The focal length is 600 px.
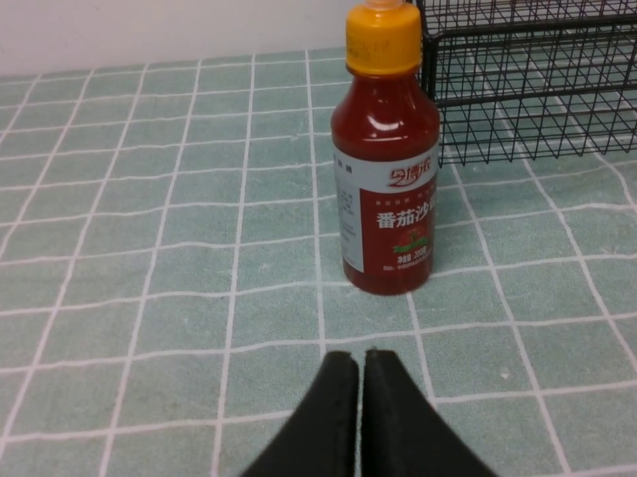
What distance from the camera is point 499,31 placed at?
275 mm

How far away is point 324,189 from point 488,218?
107 millimetres

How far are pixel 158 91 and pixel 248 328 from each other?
0.286 m

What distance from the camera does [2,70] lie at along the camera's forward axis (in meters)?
0.558

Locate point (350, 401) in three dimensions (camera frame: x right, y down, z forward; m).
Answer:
(0.005, 0.026, 0.093)

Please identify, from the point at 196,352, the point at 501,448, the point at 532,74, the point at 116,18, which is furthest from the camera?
the point at 116,18

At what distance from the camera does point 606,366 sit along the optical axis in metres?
0.270

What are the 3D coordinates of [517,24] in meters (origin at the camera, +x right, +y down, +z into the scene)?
(0.092, -0.099, 0.274)

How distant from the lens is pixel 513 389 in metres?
0.265

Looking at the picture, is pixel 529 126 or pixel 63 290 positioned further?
pixel 529 126

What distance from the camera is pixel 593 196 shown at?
1.186 ft

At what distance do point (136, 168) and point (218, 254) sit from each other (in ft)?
0.388

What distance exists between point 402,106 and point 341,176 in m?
0.044

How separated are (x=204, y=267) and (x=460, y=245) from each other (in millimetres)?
146

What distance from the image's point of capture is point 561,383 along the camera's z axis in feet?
0.871

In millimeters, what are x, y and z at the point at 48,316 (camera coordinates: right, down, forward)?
(-143, 41, 326)

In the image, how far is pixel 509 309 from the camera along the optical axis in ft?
0.985

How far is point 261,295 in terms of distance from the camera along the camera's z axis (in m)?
0.323

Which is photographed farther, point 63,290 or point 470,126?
point 470,126

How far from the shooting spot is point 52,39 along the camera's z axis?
54.1 centimetres

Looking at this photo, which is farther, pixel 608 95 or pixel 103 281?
pixel 608 95

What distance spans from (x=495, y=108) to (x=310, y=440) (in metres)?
0.413

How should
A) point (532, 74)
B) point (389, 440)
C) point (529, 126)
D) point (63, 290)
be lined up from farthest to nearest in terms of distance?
point (532, 74) > point (529, 126) > point (63, 290) > point (389, 440)
